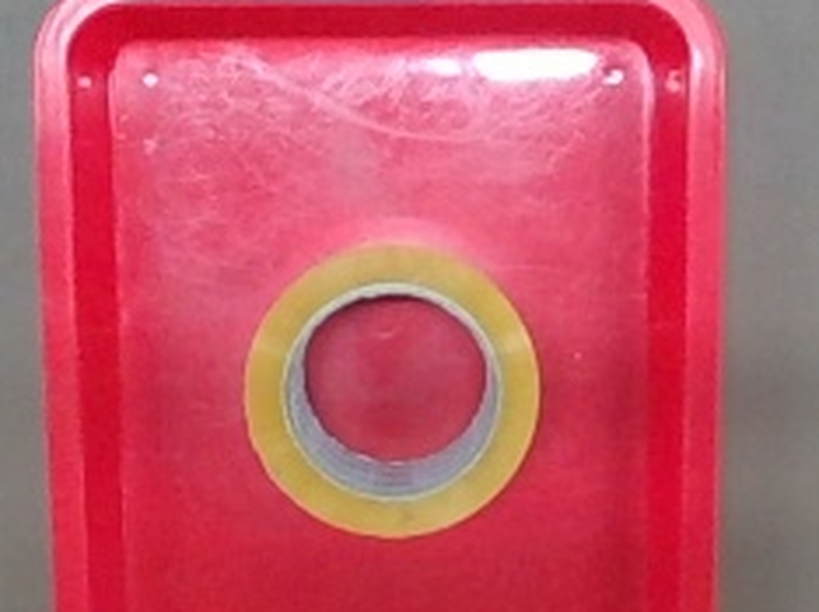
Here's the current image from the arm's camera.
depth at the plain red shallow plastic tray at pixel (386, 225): 554 millimeters
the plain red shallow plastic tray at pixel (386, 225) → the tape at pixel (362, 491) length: 110 millimeters
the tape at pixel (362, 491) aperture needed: 110 millimeters
